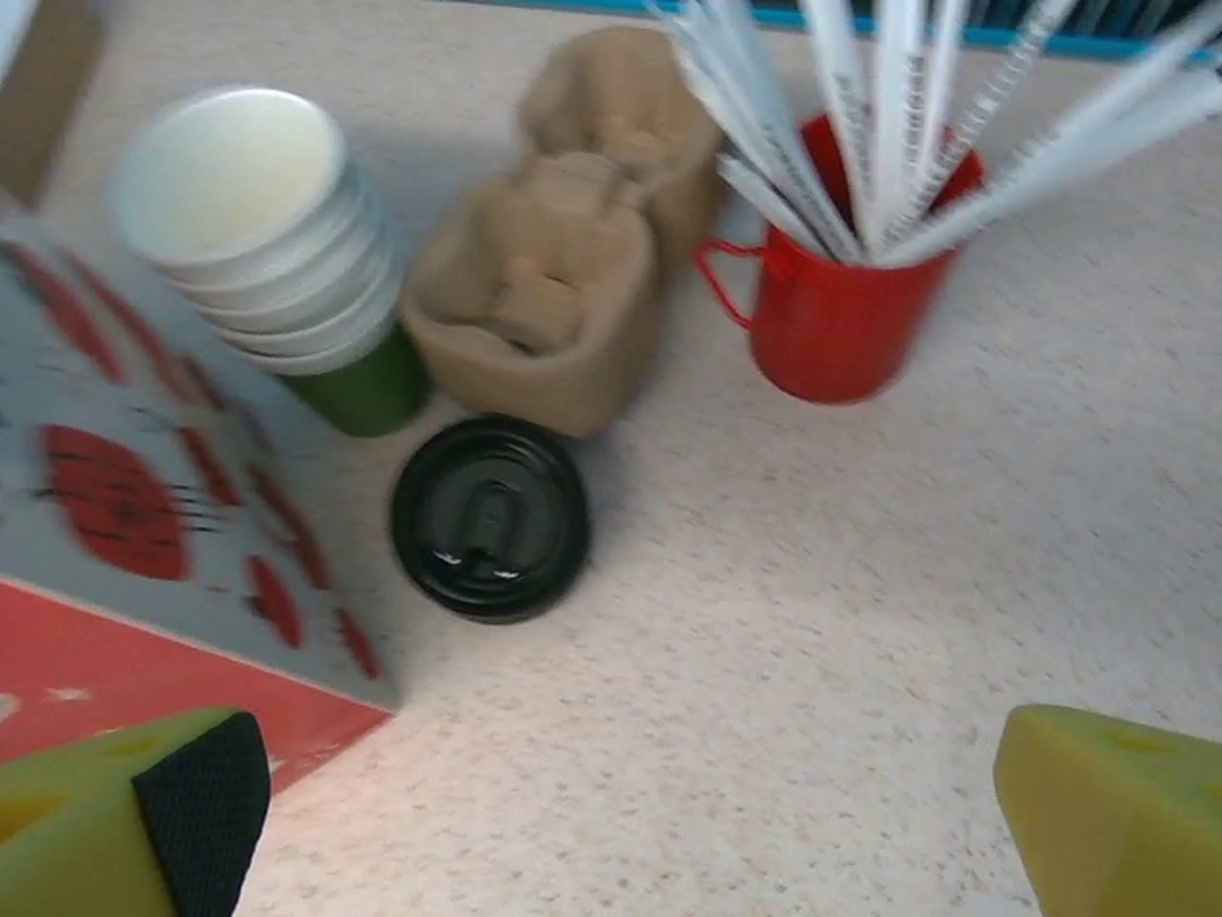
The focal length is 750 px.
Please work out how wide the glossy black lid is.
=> ~3.5 inches
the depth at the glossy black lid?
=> ~13.7 inches
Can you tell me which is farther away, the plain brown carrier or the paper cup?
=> the plain brown carrier
